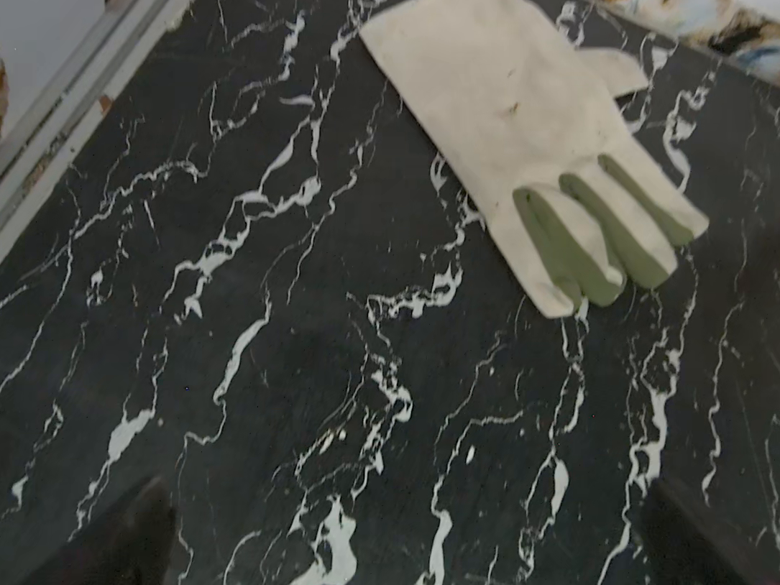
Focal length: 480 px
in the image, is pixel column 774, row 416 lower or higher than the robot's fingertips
higher
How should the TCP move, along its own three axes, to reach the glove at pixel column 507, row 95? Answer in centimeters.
6.9 to the right, then 1.2 up, then 29.7 forward
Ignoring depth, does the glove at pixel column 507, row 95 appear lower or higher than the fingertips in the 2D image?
higher
